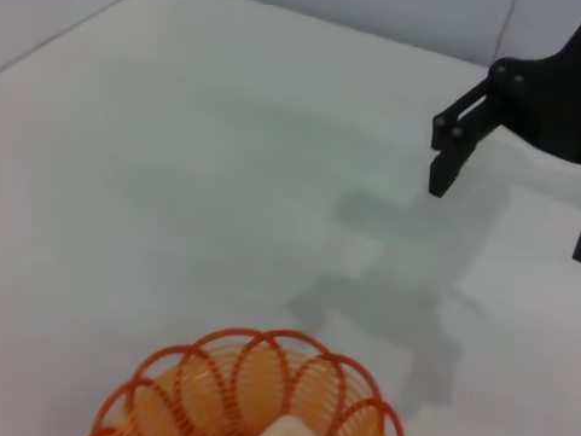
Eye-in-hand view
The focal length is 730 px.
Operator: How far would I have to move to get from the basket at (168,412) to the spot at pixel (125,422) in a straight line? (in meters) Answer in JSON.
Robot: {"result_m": 0.024}
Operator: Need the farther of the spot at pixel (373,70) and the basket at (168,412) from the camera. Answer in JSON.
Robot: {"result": "spot at pixel (373,70)"}
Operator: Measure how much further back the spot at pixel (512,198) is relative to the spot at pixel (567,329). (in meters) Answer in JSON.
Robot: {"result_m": 0.128}
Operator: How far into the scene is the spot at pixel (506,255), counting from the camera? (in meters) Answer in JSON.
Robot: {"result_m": 0.553}
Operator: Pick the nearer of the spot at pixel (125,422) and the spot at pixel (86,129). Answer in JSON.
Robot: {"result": "spot at pixel (125,422)"}
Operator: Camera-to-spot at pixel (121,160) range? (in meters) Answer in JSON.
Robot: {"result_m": 0.539}
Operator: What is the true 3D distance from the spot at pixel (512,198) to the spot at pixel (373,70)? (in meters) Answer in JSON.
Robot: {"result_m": 0.226}
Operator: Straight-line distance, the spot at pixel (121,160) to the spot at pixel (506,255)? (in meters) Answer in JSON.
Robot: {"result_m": 0.293}
